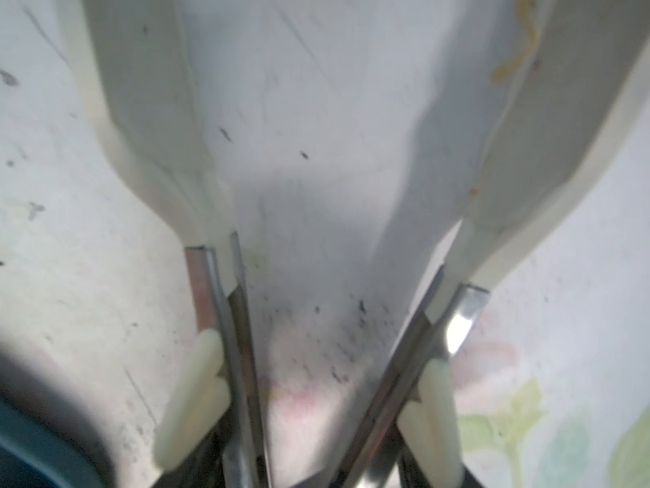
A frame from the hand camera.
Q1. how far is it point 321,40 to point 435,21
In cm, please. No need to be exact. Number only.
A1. 3

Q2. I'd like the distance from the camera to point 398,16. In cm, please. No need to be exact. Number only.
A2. 7

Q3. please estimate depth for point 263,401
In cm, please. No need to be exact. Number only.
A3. 9

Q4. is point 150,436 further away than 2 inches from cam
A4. yes

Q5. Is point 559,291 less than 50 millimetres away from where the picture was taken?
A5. no

